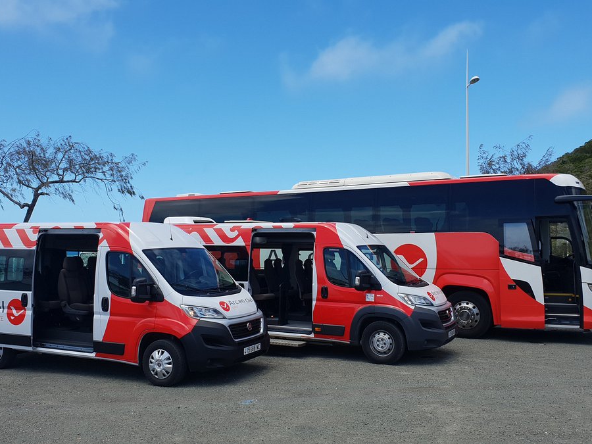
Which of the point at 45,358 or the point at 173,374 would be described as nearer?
the point at 173,374

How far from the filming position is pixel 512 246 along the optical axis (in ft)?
39.1

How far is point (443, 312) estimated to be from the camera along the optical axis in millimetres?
9781

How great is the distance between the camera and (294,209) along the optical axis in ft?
46.8

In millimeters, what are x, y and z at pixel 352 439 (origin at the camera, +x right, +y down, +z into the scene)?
(547, 2113, 5742)

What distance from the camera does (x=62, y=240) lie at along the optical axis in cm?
1038

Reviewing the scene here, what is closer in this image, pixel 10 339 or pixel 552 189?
pixel 10 339

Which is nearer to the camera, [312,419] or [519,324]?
[312,419]

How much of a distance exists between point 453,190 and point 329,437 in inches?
314

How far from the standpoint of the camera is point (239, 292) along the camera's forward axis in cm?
910

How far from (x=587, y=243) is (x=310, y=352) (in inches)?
227

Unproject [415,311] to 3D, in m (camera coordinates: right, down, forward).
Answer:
(1.91, 1.44, 9.46)

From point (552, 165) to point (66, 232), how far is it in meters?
26.2

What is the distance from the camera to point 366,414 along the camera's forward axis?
21.7 ft

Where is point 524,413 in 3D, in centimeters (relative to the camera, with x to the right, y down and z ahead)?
(253, 212, 654)

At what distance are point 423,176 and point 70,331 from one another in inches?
310

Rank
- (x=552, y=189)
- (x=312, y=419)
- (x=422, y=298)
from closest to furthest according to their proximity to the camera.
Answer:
1. (x=312, y=419)
2. (x=422, y=298)
3. (x=552, y=189)

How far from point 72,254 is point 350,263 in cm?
490

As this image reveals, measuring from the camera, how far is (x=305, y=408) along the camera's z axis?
685 cm

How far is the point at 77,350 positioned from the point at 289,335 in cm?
370

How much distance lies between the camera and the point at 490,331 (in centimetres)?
1329

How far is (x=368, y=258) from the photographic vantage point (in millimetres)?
9992

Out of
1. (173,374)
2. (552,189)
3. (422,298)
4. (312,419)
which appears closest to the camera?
(312,419)
